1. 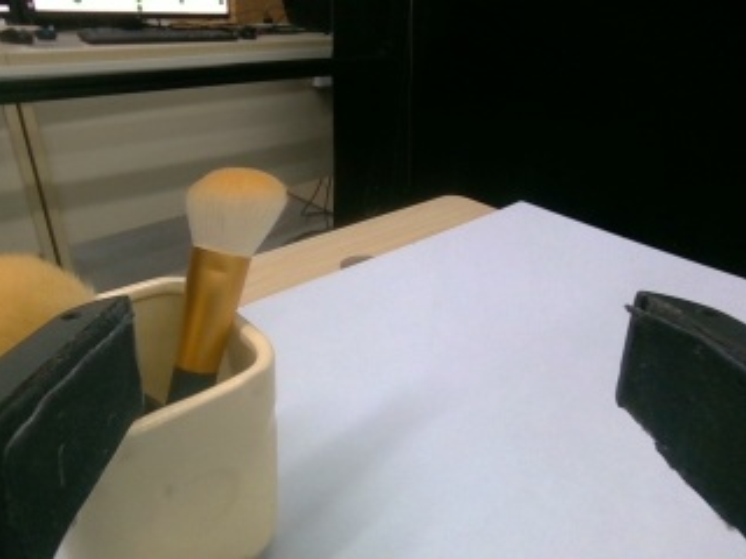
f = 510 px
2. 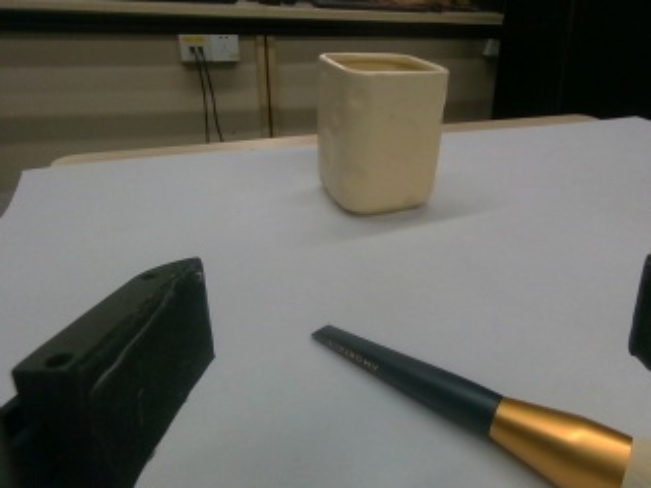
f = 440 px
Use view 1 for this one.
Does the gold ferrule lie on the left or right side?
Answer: left
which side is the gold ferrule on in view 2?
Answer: right
